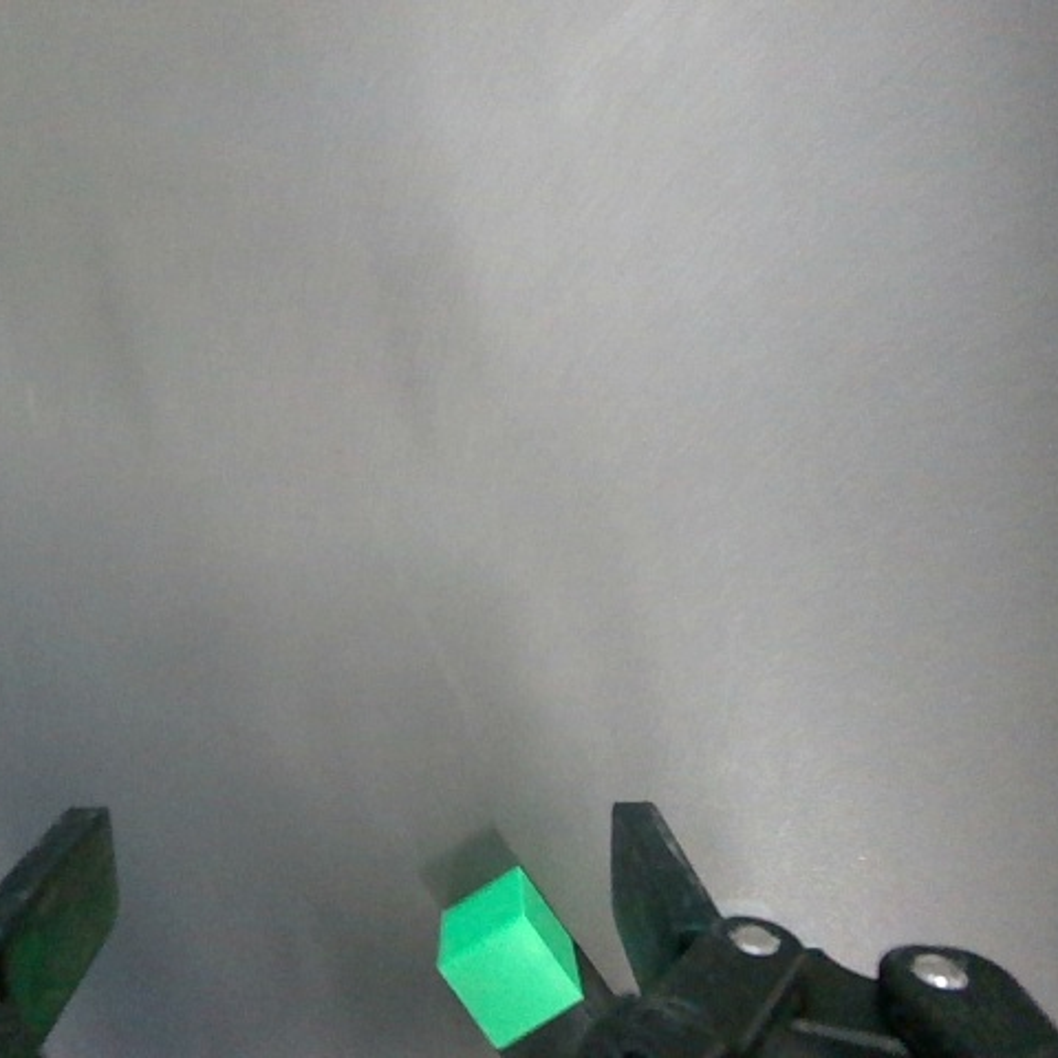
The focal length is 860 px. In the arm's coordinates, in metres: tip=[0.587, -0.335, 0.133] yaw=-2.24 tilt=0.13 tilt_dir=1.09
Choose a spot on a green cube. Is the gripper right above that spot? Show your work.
Green cube: at (508, 959)
Spot straight below the gripper: (441, 671)
Offset right in the image ~ 0.025 m
Offset up in the image ~ -0.075 m
Image right, in the arm's axes = (cos(yaw), sin(yaw)) = (cos(-2.24), sin(-2.24)) = (-0.620, -0.784)
Image up, in the arm's axes = (-sin(yaw), cos(yaw)) = (0.784, -0.620)
Move = offset right * image right + offset up * image up = 0.025 * (-0.620, -0.784) + (-0.075) * (0.784, -0.620) = (-0.074, 0.027) m
Goal = tip + move = (0.587, -0.335) + (-0.074, 0.027) = (0.513, -0.308) m
Distance to move = sqrt((-0.074)**2 + 0.027**2) = 0.079 m
Lined up (within 0.02 m)? 0.079 >= 0.02, so no
